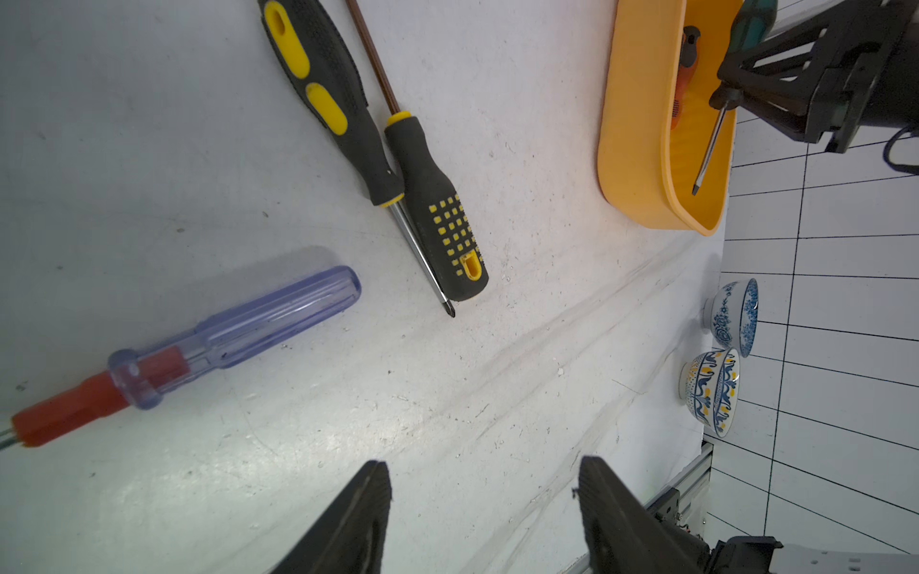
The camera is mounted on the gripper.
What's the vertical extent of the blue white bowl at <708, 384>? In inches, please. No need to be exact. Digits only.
2
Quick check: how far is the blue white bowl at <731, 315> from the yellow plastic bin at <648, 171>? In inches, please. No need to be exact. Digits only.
15
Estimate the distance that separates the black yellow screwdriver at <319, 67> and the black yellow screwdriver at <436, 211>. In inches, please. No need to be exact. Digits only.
3
